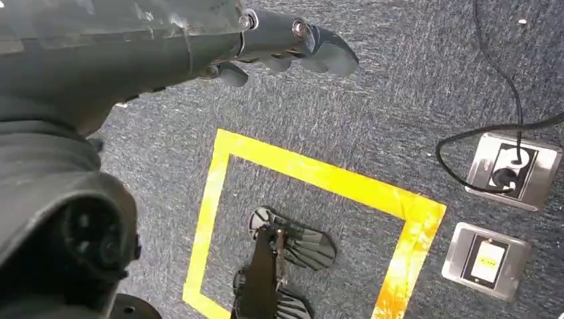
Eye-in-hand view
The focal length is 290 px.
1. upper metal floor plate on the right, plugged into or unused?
plugged into
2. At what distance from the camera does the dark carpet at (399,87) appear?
about 16.4 inches
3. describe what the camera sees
A black robot arm and hand above a grey carpet with a yellow tape outline, black foot-like parts inside it, and two metal floor plates to the right, one with a black cable.
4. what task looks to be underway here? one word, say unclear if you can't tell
unclear
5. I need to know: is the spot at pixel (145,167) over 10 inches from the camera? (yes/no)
yes
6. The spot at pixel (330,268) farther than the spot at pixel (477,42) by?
about 3.9 inches
